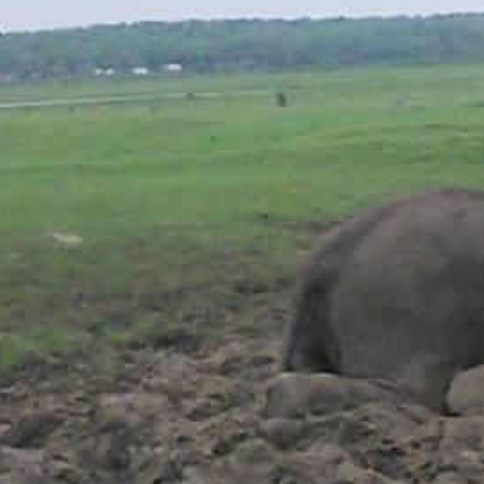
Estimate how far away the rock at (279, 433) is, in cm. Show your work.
Endpoints: (258, 431), (305, 431)
Real size ≈ 18.6 cm
Apparent size = 305 - 258 = 47 px
Focal length ≈ 1960 px
Distance from the camera = focal length · real size / apparent size = 1960 · 18.6 / 47 = 775.7 cm
